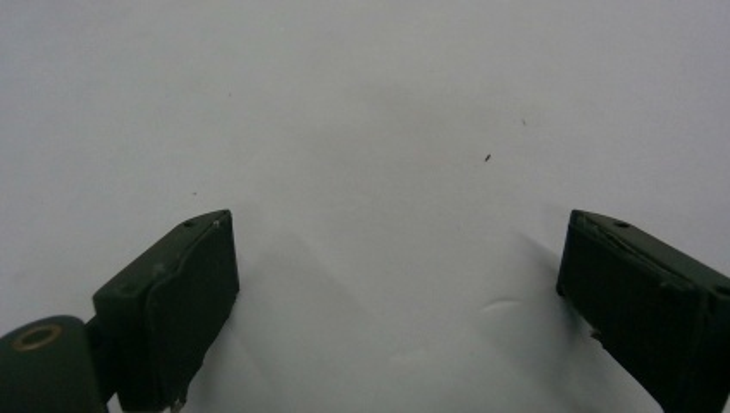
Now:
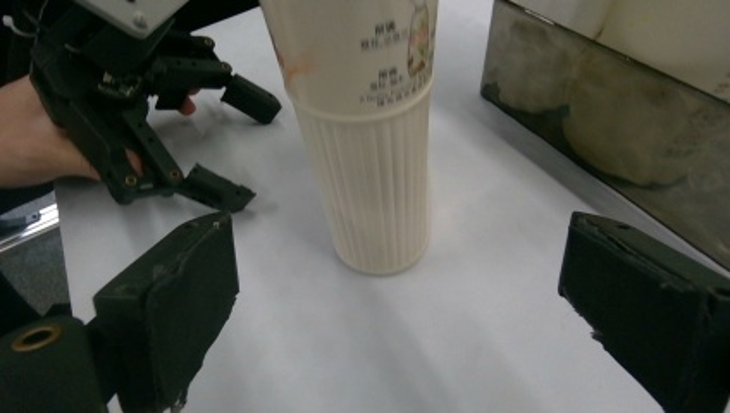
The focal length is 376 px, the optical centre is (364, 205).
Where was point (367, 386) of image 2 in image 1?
[23, 23]
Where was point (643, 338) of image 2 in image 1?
on the gripper
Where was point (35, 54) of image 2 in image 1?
out of view
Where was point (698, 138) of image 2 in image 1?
out of view
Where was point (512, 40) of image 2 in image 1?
out of view
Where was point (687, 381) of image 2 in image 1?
on the gripper
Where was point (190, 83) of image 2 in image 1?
out of view
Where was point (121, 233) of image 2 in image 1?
out of view
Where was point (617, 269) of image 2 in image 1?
on the gripper
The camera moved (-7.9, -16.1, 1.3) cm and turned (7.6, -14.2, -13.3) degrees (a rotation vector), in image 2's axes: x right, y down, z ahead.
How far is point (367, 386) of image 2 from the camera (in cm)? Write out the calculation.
Same point in image 1: (23, 23)
Lens distortion: small
With the camera's turn undone = (23, 23) rotated by (-7.6, 14.2, 13.3) degrees = (210, 54)
Disparity in y = 54 - 386 = -332 px
Pixels from centre = 54 - 205 = -151 px
Depth = (focal length * move down - pixels from centre * move ahead) / disparity = (376 * (-16.1) - (-151) * 1.3) / (-332) = (-6053.6 - (-196.3)) / (-332) = -5857.3 / (-332) = 17.6 cm
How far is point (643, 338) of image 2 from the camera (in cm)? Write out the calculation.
Same point in image 1: it moves with the camera, so can't triangulate
Estimated depth: about 6.7 cm
